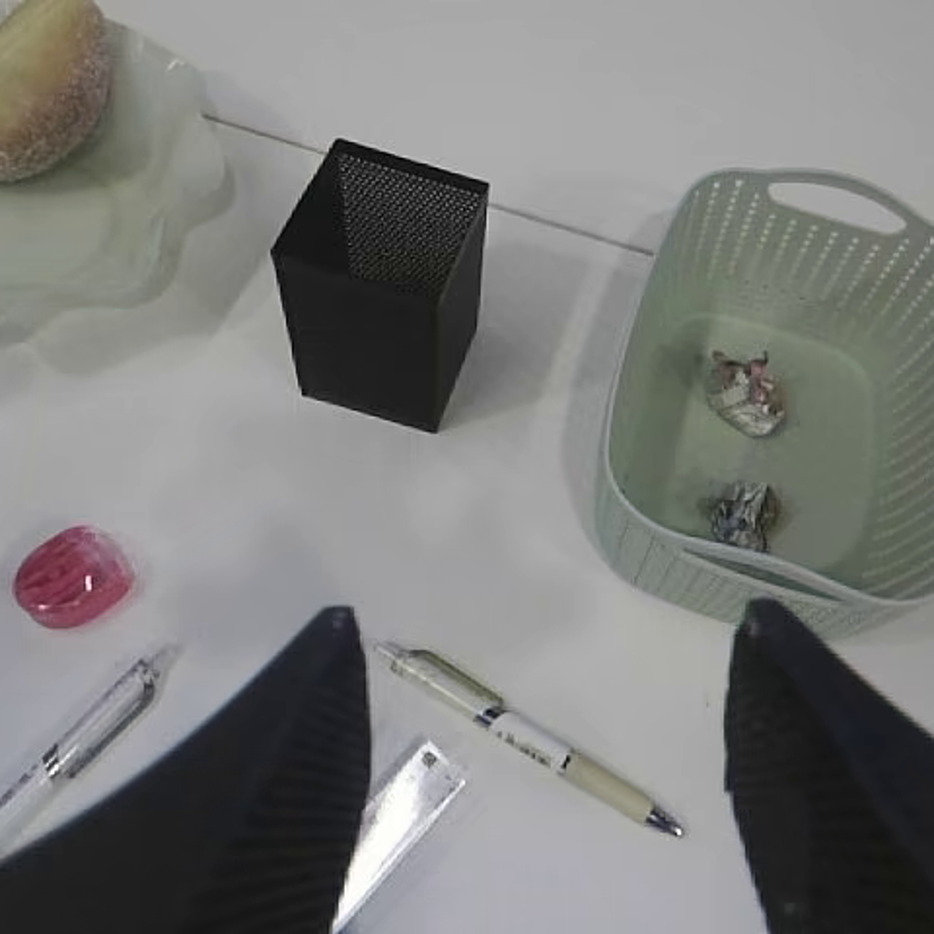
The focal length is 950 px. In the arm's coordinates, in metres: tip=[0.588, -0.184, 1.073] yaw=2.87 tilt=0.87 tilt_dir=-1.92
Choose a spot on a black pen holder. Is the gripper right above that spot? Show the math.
Black pen holder: pixel (380, 244)
Going straight down, the gripper lands at: (462, 807)
Error right in the picture ~ -0.048 m
Error up in the picture ~ 0.259 m
Picture right, in the arm's axes = (cos(yaw), sin(yaw)) = (cos(2.87), sin(2.87)) = (-0.963, 0.268)
Picture up, in the arm's axes = (-sin(yaw), cos(yaw)) = (-0.268, -0.963)
Move = error right * picture right + error up * picture up = -0.048 * (-0.963, 0.268) + 0.259 * (-0.268, -0.963) = (-0.023, -0.262) m
New position = tip + move = (0.588, -0.184) + (-0.023, -0.262) = (0.565, -0.446) m
Length of the move = sqrt((-0.023)**2 + (-0.262)**2) = 0.263 m
Lined up (within 0.02 m)? 0.263 >= 0.02, so no
